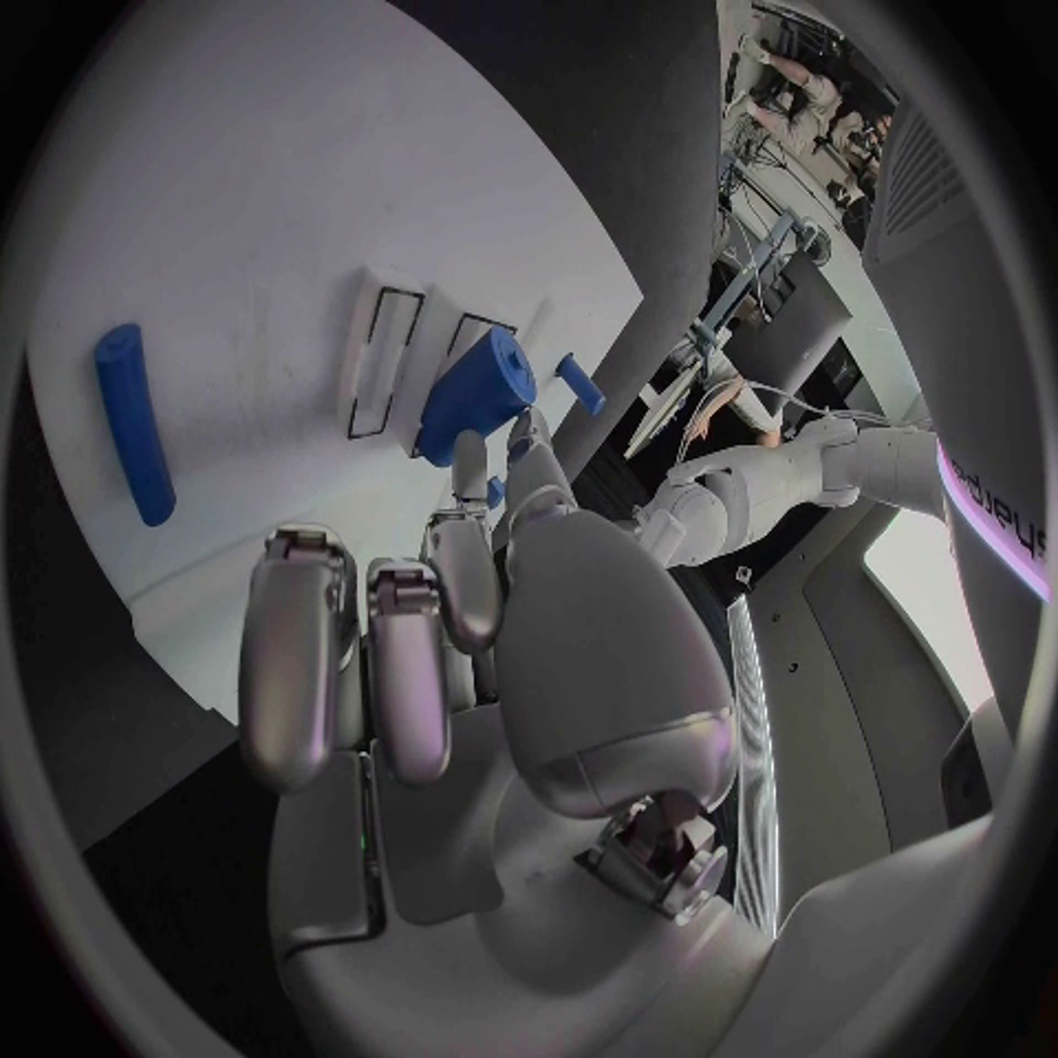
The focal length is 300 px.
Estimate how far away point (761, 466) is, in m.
0.323
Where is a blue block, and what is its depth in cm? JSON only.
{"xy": [470, 397], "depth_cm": 12.0}
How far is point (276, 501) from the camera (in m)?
0.112
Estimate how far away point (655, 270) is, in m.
0.248
